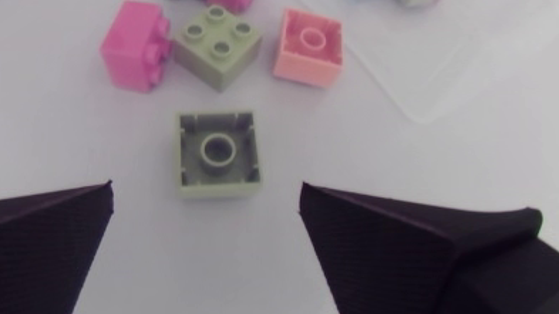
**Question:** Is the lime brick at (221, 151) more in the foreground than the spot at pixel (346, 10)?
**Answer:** yes

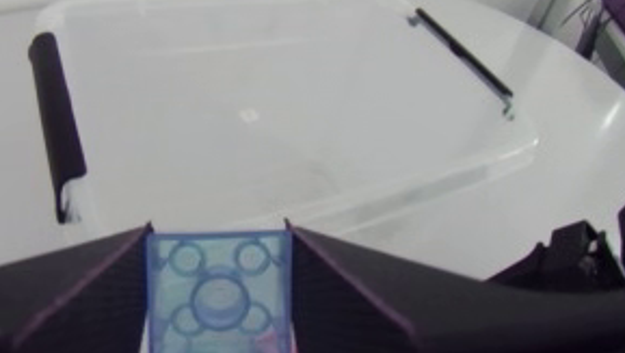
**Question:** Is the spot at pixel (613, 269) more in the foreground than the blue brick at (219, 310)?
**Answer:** no

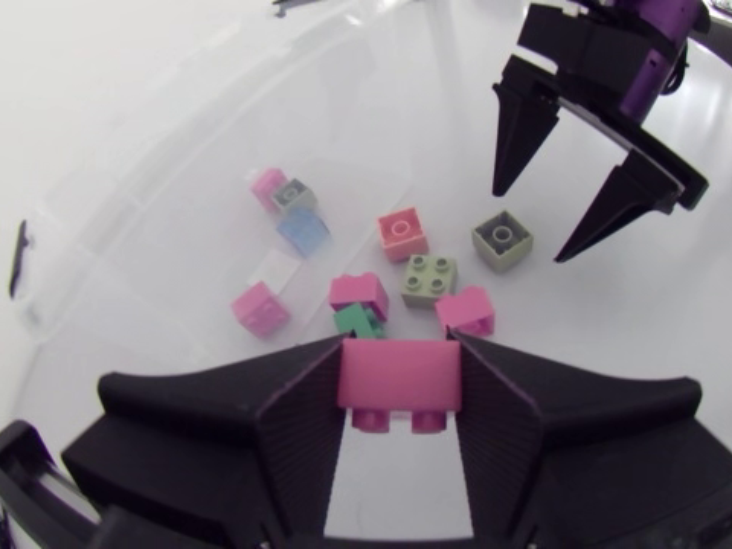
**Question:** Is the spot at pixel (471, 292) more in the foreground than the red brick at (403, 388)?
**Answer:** no

